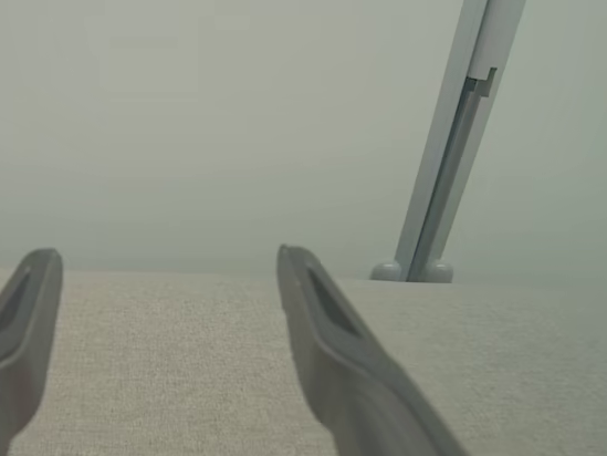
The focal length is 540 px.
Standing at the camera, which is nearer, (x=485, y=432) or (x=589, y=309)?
(x=485, y=432)

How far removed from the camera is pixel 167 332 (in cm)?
33.9

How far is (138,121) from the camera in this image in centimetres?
61.7

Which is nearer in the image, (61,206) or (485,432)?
(485,432)

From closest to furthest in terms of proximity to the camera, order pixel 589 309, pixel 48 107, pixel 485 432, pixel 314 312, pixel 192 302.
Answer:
pixel 314 312
pixel 485 432
pixel 192 302
pixel 589 309
pixel 48 107

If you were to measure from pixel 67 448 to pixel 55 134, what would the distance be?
453 mm

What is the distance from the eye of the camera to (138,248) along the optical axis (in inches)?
26.85

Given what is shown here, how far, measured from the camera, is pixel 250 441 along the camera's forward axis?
26.9 centimetres

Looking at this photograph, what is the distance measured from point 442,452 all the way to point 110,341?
0.289 metres

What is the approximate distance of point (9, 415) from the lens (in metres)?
0.071

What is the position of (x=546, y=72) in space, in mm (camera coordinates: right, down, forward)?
(293, -192, 738)

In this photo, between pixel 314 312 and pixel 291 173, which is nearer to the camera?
pixel 314 312

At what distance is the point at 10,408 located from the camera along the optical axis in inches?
2.79

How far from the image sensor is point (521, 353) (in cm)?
38.9

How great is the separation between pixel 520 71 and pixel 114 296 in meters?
0.586

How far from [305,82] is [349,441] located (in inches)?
24.18

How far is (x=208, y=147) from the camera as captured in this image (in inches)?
25.77

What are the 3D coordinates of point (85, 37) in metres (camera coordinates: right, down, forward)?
(-0.238, -0.214, 0.563)

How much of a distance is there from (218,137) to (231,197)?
81mm

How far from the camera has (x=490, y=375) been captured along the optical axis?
0.360 m

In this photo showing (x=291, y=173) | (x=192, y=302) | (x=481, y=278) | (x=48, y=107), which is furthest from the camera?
(x=481, y=278)

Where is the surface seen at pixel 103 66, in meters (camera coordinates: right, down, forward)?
(-0.224, -0.184, 0.581)

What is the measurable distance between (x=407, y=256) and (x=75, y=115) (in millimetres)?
483
